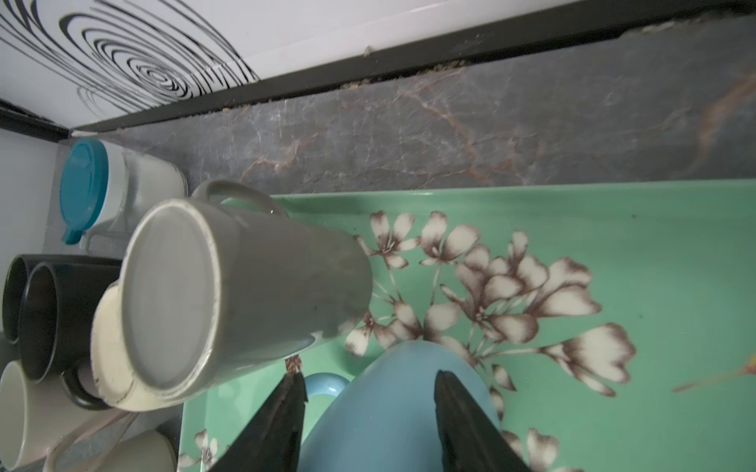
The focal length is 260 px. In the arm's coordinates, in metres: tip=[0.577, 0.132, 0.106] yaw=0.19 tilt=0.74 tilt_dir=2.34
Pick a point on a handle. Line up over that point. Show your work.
Handle: pixel (85, 400)
Spot straight below the gripper: (425, 334)
Gap right in the picture ~ -0.256 m
Gap up in the picture ~ -0.057 m
Picture right, in the arm's axes = (cos(yaw), sin(yaw)) = (cos(0.19), sin(0.19)) = (0.982, 0.189)
Picture up, in the arm's axes = (-sin(yaw), cos(yaw)) = (-0.189, 0.982)
Move = gap right * picture right + gap up * picture up = -0.256 * (0.982, 0.189) + (-0.057) * (-0.189, 0.982) = (-0.241, -0.104) m
Goal = tip + move = (0.577, 0.132) + (-0.241, -0.104) = (0.336, 0.028) m
Distance to move = sqrt((-0.241)**2 + (-0.104)**2) = 0.262 m
Lined up before the move (within 0.02 m)? 0.262 >= 0.02, so no
